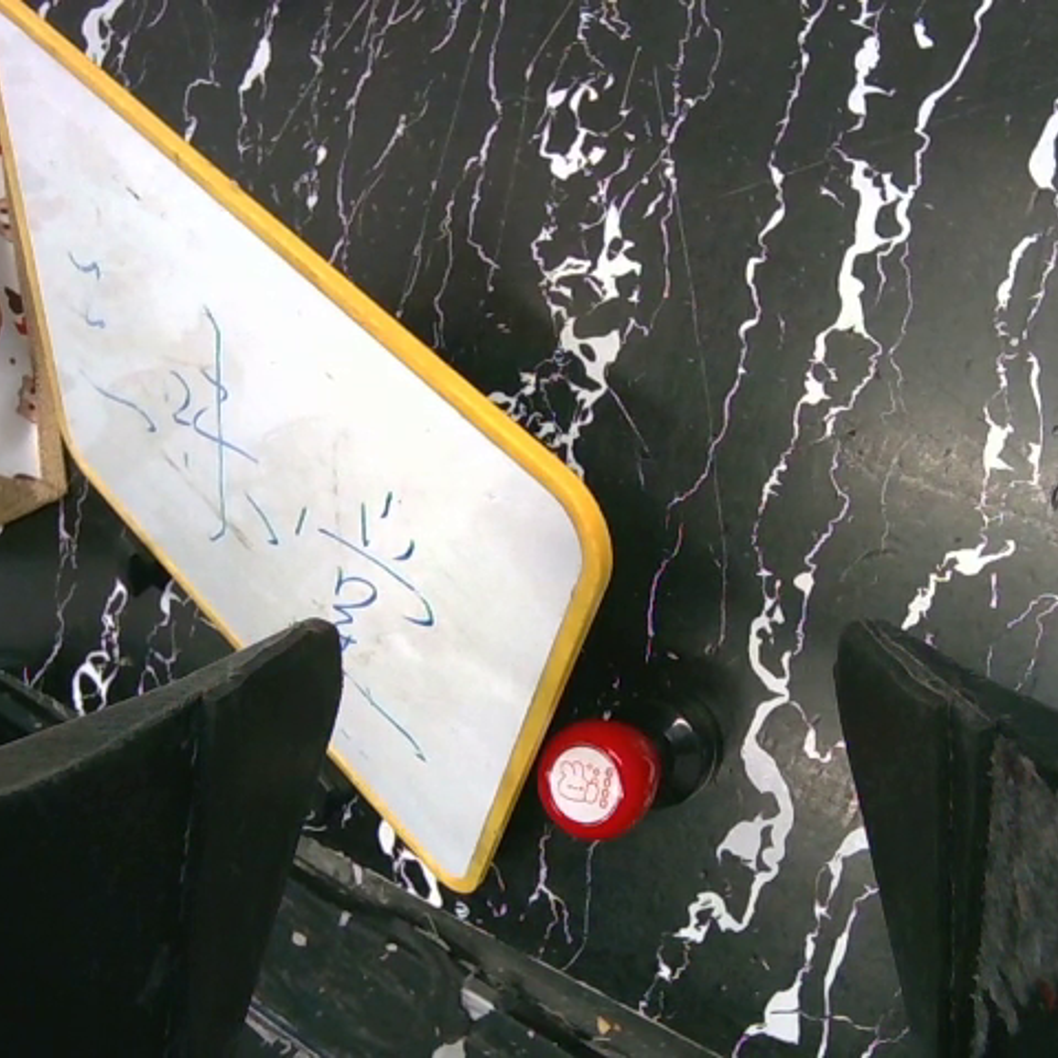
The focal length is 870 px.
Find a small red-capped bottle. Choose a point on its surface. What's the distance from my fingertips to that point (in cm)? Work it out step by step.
Where the fingertips would meet: pixel (589, 635), depth ≈ 14.9 cm
Small red-capped bottle: pixel (613, 770), depth ≈ 25.6 cm
Forward = object depth - fingertip depth = 25.6 - 14.9 = 10.7 cm
Right of the fingertips ≈ 0.1 cm
Down from the fingertips ≈ 5.2 cm
Distance = √(forward² + right² + down²) = √(10.7² + 0.1² + 5.2²) = 11.9 cm
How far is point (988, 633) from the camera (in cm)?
28.9
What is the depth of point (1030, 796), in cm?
8.5
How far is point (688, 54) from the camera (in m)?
0.34
